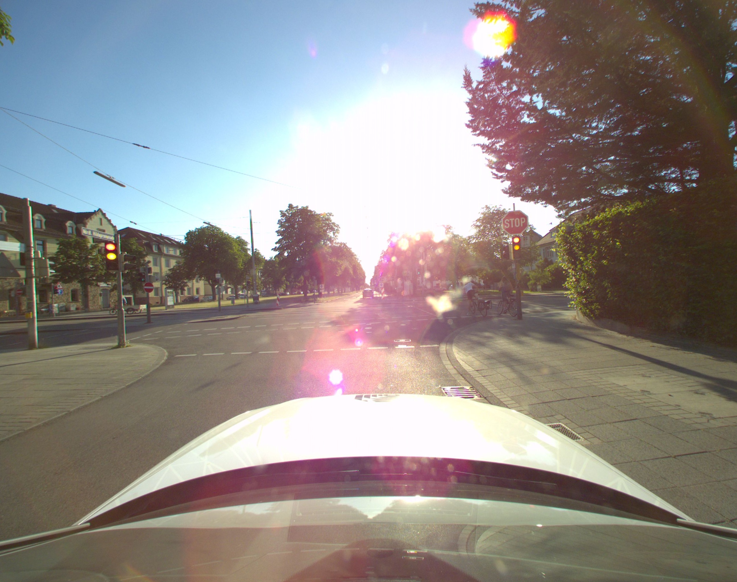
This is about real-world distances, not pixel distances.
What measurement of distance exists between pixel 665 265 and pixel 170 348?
12059 mm

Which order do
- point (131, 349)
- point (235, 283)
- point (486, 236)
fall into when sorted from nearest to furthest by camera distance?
1. point (131, 349)
2. point (486, 236)
3. point (235, 283)

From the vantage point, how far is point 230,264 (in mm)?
58289

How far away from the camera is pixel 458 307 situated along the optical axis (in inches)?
663

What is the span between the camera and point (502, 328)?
862 cm

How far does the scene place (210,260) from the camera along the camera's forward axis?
59.3 m

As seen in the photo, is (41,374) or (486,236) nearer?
(41,374)

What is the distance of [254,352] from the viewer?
6.93 meters

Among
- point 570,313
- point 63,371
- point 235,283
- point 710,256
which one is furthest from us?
point 235,283

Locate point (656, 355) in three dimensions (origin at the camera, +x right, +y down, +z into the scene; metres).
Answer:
(4.82, 1.12, 4.70)

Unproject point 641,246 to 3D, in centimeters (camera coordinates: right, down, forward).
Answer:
(549, -86, 564)

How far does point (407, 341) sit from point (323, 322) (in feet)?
19.4

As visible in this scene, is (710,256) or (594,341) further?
(594,341)

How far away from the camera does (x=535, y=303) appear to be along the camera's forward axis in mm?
17163

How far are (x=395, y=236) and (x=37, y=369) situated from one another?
41.4m

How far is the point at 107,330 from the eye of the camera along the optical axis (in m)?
13.3

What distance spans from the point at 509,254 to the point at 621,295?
108 feet

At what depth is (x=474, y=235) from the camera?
121ft

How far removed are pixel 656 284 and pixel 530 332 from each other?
2.76m

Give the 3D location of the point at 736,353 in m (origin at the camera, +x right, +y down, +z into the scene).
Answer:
(5.90, 1.02, 4.48)

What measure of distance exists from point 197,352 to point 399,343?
5.43 meters

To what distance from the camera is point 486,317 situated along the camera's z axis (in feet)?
40.6

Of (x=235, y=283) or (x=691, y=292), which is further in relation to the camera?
(x=235, y=283)
